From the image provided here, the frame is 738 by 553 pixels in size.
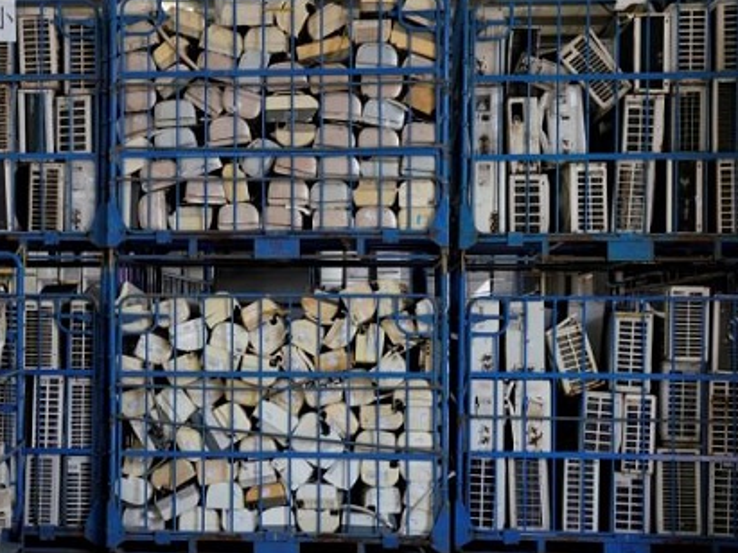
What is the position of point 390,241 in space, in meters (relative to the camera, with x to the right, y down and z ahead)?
(0.17, -0.28, 6.92)

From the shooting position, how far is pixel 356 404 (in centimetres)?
674

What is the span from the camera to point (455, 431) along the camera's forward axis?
23.0 feet

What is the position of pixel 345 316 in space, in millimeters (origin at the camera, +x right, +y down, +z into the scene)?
(-186, 316, 6756)

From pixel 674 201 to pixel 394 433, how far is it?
289 centimetres

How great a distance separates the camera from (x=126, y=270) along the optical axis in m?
9.27

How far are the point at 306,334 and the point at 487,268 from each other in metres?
2.01

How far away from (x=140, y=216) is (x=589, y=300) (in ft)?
11.9

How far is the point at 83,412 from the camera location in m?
6.82

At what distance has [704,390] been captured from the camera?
23.2 feet

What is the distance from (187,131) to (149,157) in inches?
14.1

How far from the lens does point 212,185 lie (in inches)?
268

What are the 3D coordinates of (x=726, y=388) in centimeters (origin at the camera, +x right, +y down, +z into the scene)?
(280, 89, 707)

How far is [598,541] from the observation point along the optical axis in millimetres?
6913

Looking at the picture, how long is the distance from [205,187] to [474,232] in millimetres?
2159

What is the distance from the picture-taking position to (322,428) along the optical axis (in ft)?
22.0

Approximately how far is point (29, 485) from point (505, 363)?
3.96 m

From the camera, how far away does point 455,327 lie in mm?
7045
